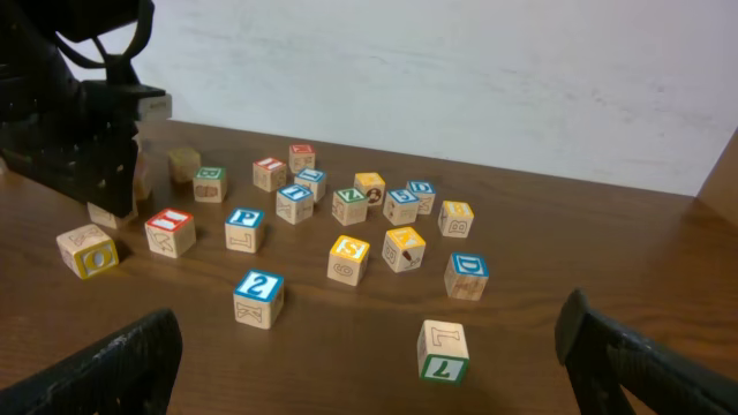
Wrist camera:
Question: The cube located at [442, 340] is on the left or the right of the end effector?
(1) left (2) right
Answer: 2

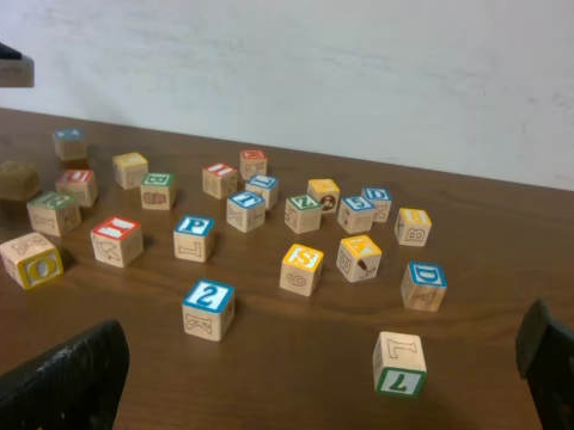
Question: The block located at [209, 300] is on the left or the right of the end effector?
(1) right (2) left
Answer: 2

